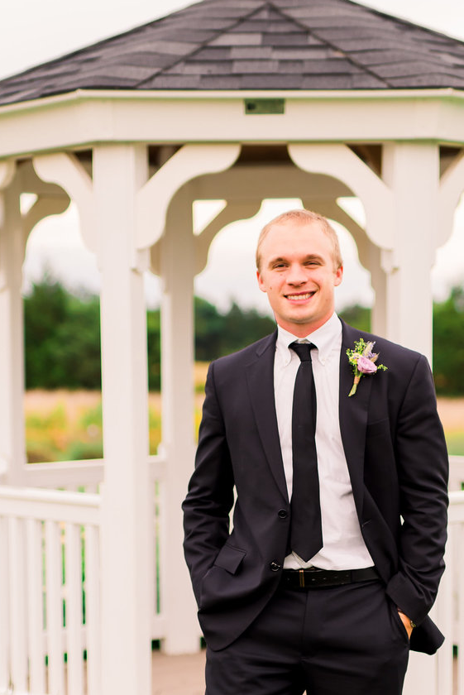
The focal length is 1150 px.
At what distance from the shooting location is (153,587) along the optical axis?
482 centimetres

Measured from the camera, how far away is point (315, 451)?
3109 millimetres

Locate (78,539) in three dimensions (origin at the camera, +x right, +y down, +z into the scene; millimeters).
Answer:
(-662, 827, 4930)

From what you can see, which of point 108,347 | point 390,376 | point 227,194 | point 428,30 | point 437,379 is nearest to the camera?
point 390,376

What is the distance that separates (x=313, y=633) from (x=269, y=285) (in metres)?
0.95

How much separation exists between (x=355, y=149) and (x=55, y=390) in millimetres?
15189

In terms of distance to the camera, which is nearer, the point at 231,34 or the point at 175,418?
the point at 231,34

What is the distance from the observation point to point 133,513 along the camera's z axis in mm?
4665

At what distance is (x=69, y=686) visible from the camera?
5035 mm

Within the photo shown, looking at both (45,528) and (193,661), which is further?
(193,661)

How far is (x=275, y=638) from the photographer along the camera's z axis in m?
3.05

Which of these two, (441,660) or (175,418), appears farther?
(175,418)

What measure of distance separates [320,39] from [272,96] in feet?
1.72

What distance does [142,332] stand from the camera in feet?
15.5

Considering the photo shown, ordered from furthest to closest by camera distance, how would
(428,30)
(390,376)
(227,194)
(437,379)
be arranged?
(437,379), (227,194), (428,30), (390,376)

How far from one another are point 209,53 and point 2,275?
6.45 feet

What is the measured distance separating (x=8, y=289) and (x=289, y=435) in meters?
3.42

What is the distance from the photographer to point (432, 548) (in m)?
3.12

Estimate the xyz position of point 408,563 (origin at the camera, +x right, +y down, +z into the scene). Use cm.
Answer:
(49, 59, 312)

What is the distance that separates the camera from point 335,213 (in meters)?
6.97

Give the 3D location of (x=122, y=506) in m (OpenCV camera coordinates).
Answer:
(-0.45, 0.65, 4.68)

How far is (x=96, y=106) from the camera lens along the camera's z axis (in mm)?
4623

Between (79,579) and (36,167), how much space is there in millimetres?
1779
